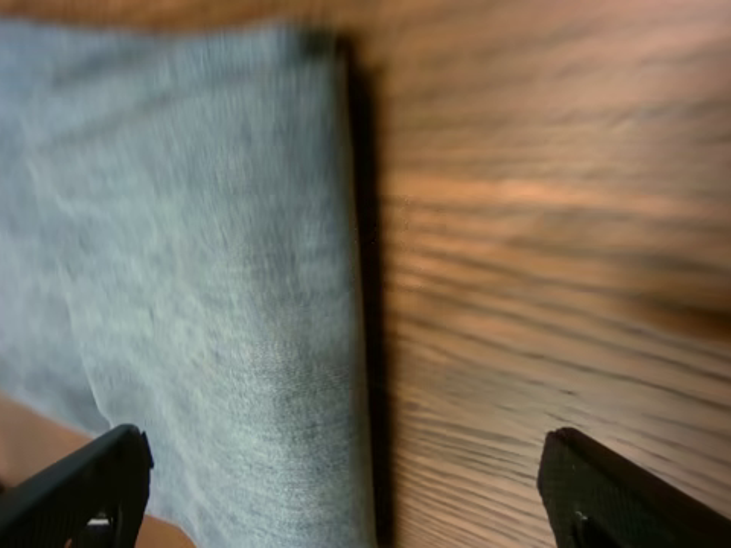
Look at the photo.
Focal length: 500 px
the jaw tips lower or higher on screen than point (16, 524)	Higher.
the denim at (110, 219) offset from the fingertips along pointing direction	0.100 metres.
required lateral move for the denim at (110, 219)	Left.
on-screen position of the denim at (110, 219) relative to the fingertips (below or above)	Above.
